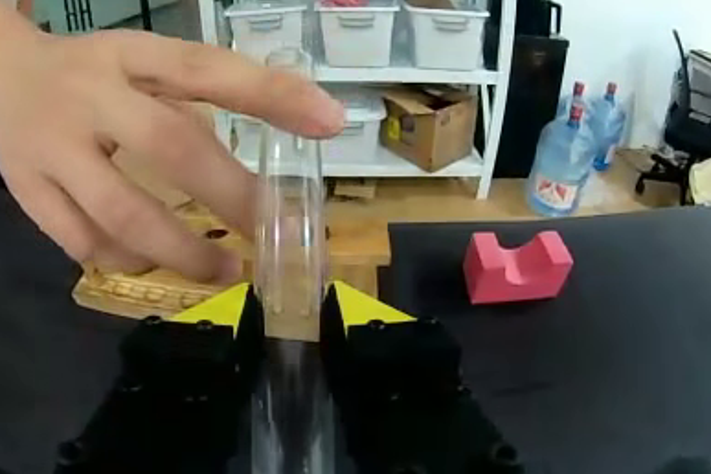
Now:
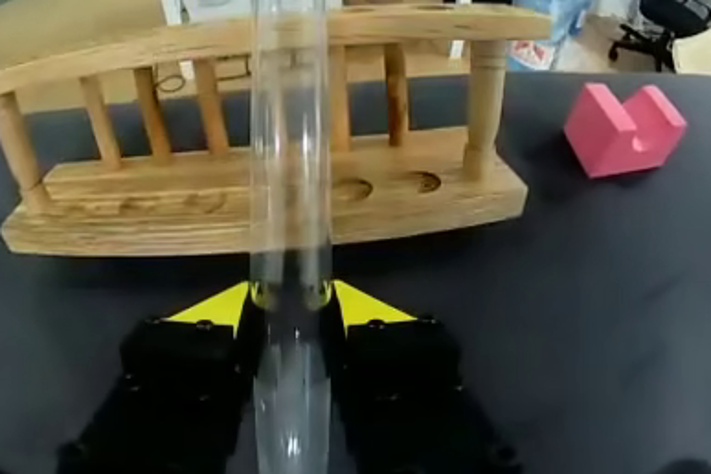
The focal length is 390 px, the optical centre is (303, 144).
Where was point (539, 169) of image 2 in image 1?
[426, 295]
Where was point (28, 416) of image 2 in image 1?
[54, 376]
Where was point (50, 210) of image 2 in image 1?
[103, 266]
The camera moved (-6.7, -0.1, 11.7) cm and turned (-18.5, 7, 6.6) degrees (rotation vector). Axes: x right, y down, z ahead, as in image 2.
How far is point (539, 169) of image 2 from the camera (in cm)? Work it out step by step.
In image 1: (426, 295)
Lens distortion: too large to triangulate
Depth ≈ 19.2 cm
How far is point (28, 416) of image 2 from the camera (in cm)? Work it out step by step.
In image 1: (54, 376)
Lens distortion: too large to triangulate
Depth ≈ 10.7 cm
